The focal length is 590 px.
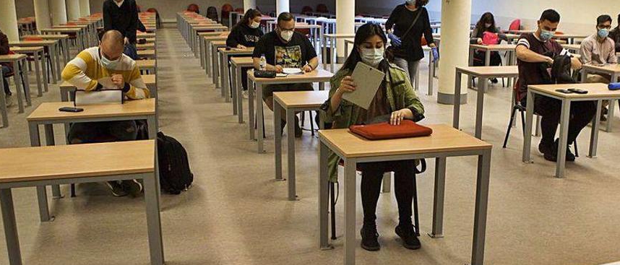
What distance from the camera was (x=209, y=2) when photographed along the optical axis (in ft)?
99.0

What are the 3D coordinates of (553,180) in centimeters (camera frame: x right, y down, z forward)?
(210, 42, 492)

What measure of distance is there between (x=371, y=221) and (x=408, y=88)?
2.79 ft

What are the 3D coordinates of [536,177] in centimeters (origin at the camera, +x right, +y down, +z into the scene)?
(199, 40, 502)

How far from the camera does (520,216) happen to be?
162 inches

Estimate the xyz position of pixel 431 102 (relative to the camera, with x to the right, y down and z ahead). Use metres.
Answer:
(1.83, -0.46, 8.69)

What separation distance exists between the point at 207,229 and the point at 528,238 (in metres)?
2.11

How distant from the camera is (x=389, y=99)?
3.57 meters

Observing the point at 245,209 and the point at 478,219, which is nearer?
the point at 478,219

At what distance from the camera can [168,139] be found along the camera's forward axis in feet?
15.7

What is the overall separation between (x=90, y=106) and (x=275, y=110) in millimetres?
1374

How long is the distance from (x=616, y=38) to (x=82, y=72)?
333 inches

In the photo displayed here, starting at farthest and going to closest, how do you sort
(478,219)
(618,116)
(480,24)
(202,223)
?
1. (480,24)
2. (618,116)
3. (202,223)
4. (478,219)

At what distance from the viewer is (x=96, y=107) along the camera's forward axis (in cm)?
427

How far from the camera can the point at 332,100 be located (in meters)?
3.54

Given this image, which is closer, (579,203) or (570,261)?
(570,261)

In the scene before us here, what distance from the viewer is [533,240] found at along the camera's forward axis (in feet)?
12.1

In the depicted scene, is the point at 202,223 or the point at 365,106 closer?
the point at 365,106

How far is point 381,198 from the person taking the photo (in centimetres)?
453

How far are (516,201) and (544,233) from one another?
2.05 feet

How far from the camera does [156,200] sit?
9.33 feet

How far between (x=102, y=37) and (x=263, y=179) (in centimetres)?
168

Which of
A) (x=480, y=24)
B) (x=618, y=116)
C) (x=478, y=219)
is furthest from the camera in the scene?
(x=480, y=24)
